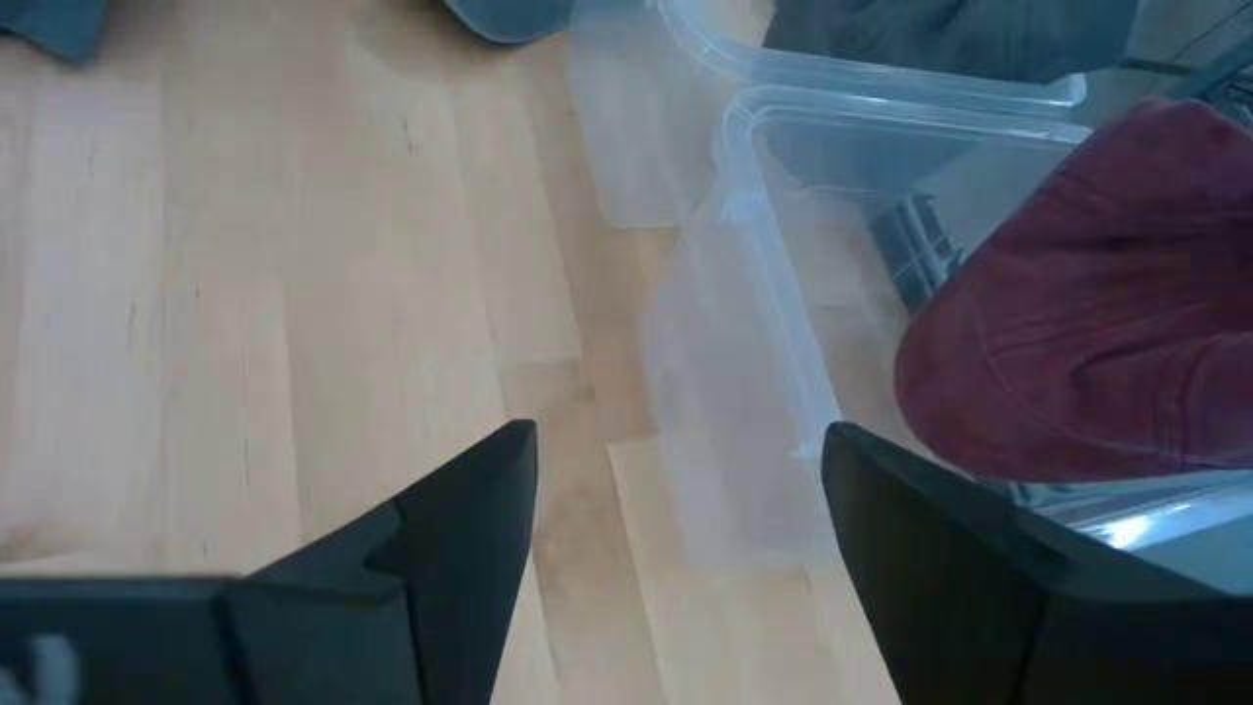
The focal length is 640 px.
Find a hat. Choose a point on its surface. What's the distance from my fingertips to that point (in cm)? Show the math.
Where the fingertips would meet: at (690, 462), depth ≈ 10.9 cm
Hat: at (1077, 351), depth ≈ 28.5 cm
Ahead = object depth - fingertip depth = 28.5 - 10.9 = 17.6 cm
Right of the fingertips ≈ 19.3 cm
Down from the fingertips ≈ -2.0 cm
Straight-line distance = sqrt(ahead^2 + right^2 + down^2) = sqrt(17.6^2 + 19.3^2 + (-2.0)^2) = 26.2 cm
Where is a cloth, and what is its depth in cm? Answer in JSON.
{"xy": [1007, 40], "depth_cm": 29.8}
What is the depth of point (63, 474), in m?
0.235
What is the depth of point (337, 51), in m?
0.358
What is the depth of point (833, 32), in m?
0.313
